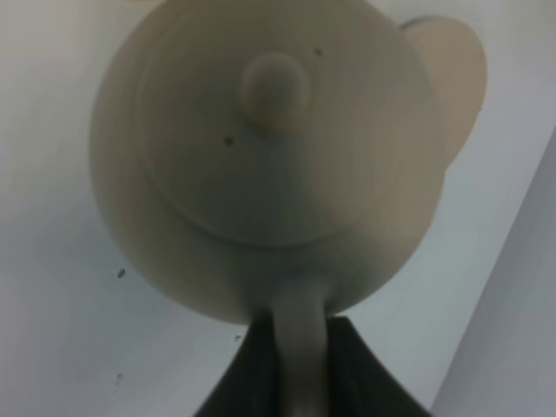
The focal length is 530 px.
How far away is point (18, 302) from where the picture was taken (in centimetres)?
22.1

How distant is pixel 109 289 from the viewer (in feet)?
0.797

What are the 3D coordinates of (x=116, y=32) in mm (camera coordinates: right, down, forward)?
(-60, -65, 195)

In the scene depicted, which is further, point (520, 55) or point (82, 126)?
point (520, 55)

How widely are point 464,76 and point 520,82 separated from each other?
0.250 feet

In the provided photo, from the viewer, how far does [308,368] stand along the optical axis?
10.1cm

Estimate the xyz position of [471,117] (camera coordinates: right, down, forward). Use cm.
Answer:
(11.7, -5.6, 32.5)

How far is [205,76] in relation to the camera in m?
0.200

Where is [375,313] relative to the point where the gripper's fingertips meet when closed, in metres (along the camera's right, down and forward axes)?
(0.066, 0.044, 0.259)

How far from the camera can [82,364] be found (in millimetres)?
253

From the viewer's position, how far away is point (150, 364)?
27.7cm

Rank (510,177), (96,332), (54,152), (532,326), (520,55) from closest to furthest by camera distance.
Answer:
(54,152)
(96,332)
(520,55)
(510,177)
(532,326)

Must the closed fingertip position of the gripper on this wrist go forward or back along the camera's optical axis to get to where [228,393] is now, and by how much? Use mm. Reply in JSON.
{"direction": "back", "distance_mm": 34}

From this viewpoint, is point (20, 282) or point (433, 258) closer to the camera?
point (20, 282)

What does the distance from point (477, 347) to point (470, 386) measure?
0.047m

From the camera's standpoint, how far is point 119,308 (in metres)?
0.251

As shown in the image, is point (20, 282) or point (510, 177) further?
point (510, 177)

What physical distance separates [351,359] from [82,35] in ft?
0.503

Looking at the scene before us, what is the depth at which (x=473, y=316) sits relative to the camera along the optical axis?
1.630 feet

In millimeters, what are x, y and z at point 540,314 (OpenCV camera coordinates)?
(245, 99, 502)

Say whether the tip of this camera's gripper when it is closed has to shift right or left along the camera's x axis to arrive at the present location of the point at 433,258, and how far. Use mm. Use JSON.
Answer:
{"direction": "right", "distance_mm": 111}

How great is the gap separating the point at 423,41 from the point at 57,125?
0.590 feet

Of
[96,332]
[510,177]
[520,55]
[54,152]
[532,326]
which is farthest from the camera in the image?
[532,326]

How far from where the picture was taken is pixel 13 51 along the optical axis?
0.179 meters

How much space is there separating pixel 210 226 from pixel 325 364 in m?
0.109

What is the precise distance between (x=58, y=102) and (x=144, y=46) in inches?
1.48

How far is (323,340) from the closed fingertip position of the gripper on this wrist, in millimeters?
17
